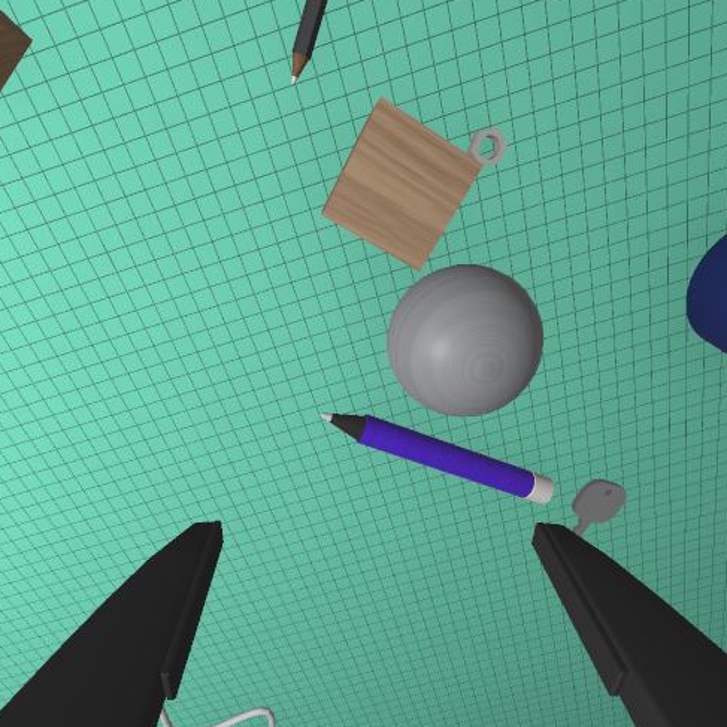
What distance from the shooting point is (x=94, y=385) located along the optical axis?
21.5cm

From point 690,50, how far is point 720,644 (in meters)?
0.368

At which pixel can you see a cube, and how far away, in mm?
(400, 185), 158 mm

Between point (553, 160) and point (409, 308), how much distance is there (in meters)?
0.093

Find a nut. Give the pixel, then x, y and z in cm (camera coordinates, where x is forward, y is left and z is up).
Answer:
(497,147), at (19.0, -5.4, 8.7)

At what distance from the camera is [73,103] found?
17.5 centimetres

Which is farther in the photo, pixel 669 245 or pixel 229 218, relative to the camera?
pixel 669 245

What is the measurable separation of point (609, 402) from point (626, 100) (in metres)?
0.138

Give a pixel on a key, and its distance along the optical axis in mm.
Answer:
(597,503), 262 mm

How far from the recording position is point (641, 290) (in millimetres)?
222

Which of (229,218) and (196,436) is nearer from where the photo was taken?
(229,218)

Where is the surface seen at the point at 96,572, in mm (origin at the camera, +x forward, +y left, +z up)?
(255, 155, -122)

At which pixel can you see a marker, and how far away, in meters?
[444, 456], 0.229 meters

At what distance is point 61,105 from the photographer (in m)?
0.175

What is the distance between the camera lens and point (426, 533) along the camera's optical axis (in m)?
0.264

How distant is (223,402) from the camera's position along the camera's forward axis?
0.734 ft

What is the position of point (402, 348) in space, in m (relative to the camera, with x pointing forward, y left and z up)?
(0.173, -0.015, 0.005)

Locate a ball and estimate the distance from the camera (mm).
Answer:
(465, 341), 159 mm

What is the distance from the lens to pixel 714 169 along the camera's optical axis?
20.5 cm

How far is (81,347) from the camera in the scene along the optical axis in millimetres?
208

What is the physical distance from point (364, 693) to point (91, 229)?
33.4cm
